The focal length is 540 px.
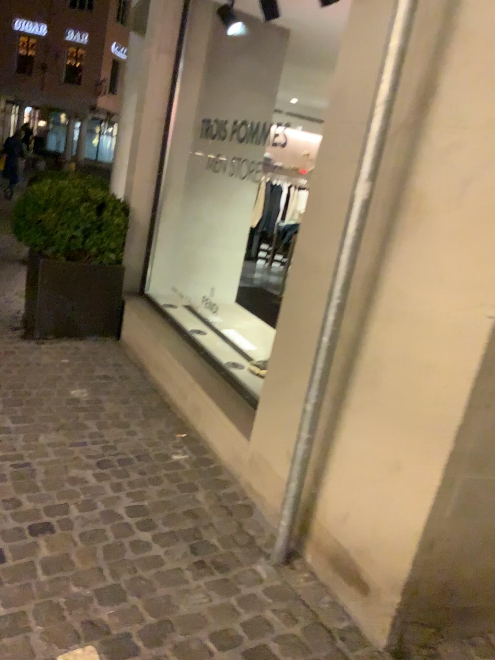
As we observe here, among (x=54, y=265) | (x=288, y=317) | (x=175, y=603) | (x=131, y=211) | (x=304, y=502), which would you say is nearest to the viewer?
(x=175, y=603)

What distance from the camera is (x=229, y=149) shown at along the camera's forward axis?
4.49 meters

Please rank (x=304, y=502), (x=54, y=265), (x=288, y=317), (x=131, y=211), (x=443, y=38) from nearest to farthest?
1. (x=443, y=38)
2. (x=304, y=502)
3. (x=288, y=317)
4. (x=54, y=265)
5. (x=131, y=211)

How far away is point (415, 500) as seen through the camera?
1.59 meters

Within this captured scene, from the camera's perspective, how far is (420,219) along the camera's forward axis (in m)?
1.62

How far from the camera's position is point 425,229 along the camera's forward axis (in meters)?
1.61

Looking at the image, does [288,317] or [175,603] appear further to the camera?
[288,317]

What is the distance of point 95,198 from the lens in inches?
157

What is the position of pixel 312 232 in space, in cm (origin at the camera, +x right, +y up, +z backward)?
(25, 35, -209)

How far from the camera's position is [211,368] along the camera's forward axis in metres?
3.15

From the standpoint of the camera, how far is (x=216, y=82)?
426cm

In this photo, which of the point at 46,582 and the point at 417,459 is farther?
the point at 46,582

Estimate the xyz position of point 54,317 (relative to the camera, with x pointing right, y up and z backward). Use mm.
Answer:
(-1392, 41, -3926)

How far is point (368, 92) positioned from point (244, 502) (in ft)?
5.52

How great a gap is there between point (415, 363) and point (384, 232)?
1.47 feet

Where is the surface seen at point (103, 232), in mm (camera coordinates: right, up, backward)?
(-1055, 667, -3990)

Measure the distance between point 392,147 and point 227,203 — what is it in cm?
302

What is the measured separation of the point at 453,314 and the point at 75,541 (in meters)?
1.48

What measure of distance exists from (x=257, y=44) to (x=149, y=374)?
272cm

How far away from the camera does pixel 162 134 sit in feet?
13.8

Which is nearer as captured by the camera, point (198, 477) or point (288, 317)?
point (288, 317)

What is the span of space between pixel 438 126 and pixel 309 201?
0.63m

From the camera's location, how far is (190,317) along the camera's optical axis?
4.18m
